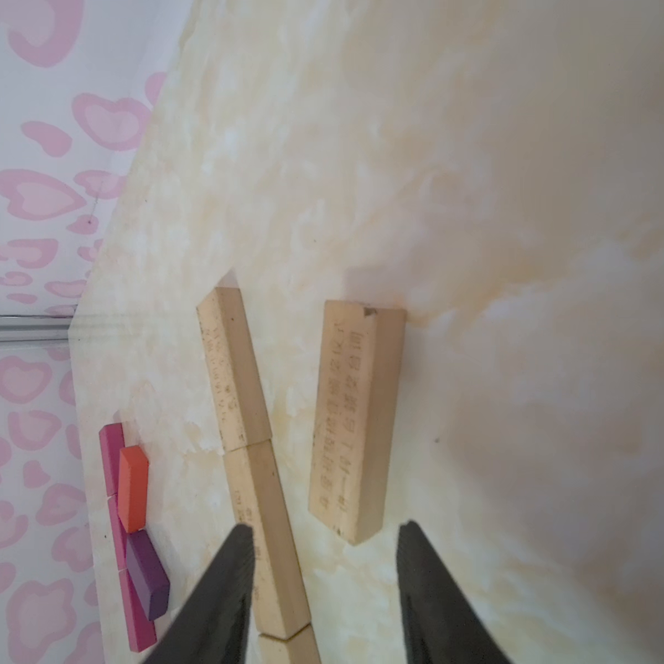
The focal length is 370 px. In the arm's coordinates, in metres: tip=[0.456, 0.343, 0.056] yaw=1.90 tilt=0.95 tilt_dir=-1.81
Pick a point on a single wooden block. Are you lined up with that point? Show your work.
Single wooden block: at (357, 419)
Where the gripper would land if lowered straight down: (417, 498)
Error right in the picture ≈ -0.012 m
Error up in the picture ≈ 0.024 m
Picture right, in the arm's axes = (cos(yaw), sin(yaw)) = (cos(1.90), sin(1.90)) = (-0.323, 0.946)
Picture up, in the arm's axes = (-sin(yaw), cos(yaw)) = (-0.946, -0.323)
Move = error right · picture right + error up · picture up = -0.012 · (-0.323, 0.946) + 0.024 · (-0.946, -0.323) = (-0.019, -0.019) m
New position = tip + move = (0.456, 0.343) + (-0.019, -0.019) = (0.437, 0.324) m
Length of the move = √((-0.019)² + (-0.019)²) = 0.027 m
Lined up (within 0.02 m)? 0.027 ≥ 0.02, so no
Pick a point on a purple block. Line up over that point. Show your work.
Purple block: at (147, 580)
Where the gripper would land if lowered straight down: (417, 498)
Error right in the picture ≈ -0.227 m
Error up in the picture ≈ -0.130 m
Picture right, in the arm's axes = (cos(yaw), sin(yaw)) = (cos(1.90), sin(1.90)) = (-0.323, 0.946)
Picture up, in the arm's axes = (-sin(yaw), cos(yaw)) = (-0.946, -0.323)
Move = error right · picture right + error up · picture up = -0.227 · (-0.323, 0.946) + (-0.130) · (-0.946, -0.323) = (0.196, -0.173) m
New position = tip + move = (0.456, 0.343) + (0.196, -0.173) = (0.652, 0.170) m
Length of the move = √(0.196² + (-0.173)²) = 0.261 m
Already lined up (within 0.02 m)? 0.261 ≥ 0.02, so no
